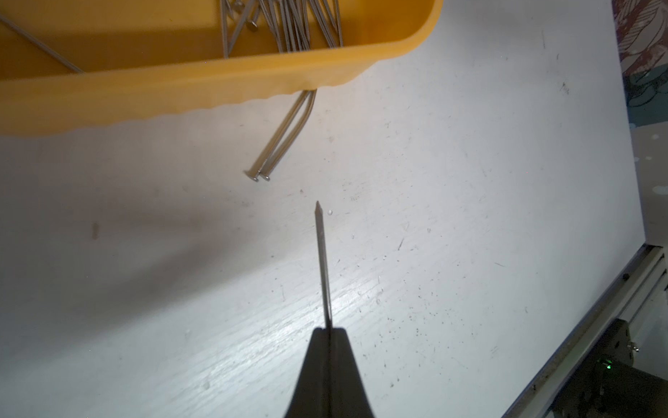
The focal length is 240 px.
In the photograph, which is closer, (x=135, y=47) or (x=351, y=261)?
(x=135, y=47)

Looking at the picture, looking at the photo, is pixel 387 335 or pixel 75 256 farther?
pixel 387 335

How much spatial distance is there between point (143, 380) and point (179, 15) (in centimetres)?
18.3

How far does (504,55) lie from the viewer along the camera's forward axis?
0.26 meters

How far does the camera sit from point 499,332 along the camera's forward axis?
253 mm

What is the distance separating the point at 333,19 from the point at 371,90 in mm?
52

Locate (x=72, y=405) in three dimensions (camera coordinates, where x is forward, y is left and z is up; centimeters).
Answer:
(11.7, 12.3, -8.7)

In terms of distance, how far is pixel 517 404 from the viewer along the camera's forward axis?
270 mm

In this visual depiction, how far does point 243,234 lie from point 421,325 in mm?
162

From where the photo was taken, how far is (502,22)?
0.835 ft

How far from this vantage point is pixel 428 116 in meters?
0.21

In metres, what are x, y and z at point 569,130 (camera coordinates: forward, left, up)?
(0.315, -0.309, 0.096)

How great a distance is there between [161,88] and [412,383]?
0.24 m

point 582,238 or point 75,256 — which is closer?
point 75,256

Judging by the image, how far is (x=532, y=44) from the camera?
278 millimetres

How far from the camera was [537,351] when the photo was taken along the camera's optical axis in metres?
0.28

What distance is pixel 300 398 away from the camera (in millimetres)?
64

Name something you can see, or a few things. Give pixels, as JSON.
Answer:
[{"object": "yellow storage box", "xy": [178, 87]}]
